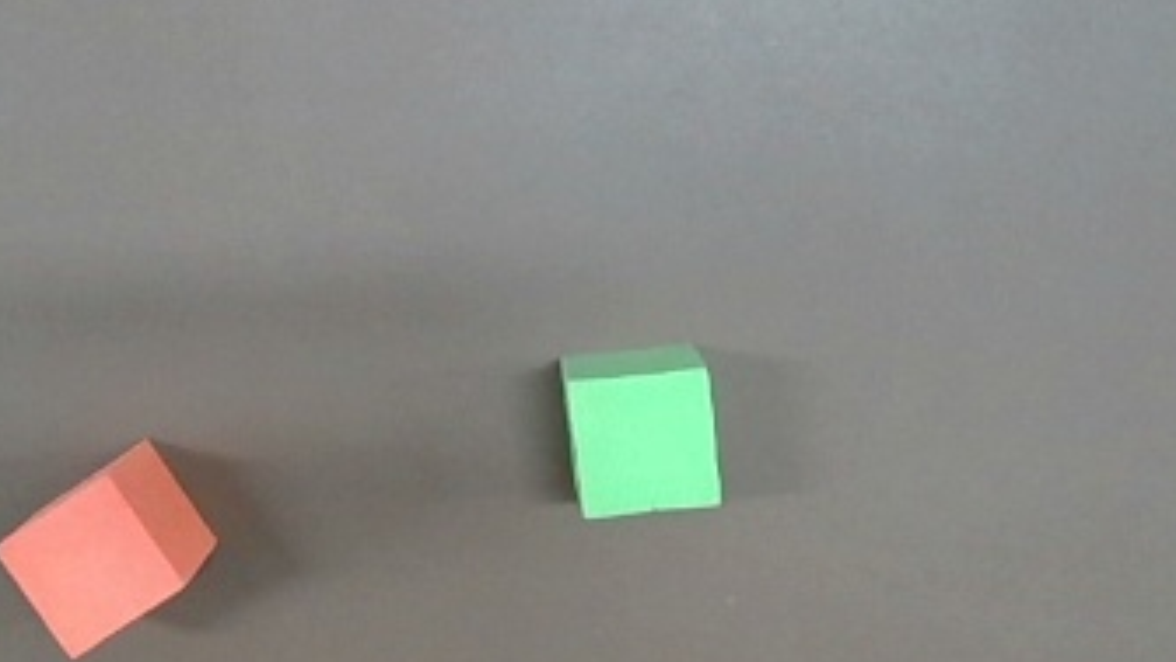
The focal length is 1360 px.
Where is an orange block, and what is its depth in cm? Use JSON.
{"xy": [106, 548], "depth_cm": 57.6}
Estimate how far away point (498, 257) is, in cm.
61.3
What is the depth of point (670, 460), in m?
0.56
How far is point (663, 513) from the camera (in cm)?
62.7
